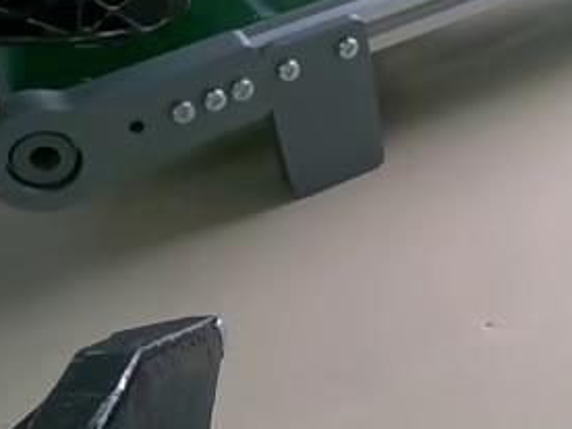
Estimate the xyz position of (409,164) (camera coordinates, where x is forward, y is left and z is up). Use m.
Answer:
(0.341, -0.051, 0.020)

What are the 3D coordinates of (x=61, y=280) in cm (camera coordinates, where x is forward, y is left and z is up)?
(32.2, 8.3, -2.6)

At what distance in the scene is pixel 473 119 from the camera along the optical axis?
0.355 m

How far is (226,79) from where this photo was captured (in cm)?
28.8

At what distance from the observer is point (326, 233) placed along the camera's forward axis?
32.0 cm

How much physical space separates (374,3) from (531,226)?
10.0cm

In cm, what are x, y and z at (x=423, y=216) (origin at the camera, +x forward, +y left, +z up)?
(31.7, -5.4, -0.1)

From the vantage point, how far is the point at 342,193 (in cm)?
33.4

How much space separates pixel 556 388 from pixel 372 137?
0.129 meters

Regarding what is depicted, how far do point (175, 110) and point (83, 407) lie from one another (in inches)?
8.62

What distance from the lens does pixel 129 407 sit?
0.242 ft

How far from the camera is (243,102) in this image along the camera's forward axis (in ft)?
0.973

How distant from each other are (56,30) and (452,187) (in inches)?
6.00

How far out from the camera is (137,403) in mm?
75

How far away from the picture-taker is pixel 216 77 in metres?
0.286

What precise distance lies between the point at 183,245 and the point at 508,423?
146 mm

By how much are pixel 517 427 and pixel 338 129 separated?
13.6cm

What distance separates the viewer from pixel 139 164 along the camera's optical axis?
295 mm
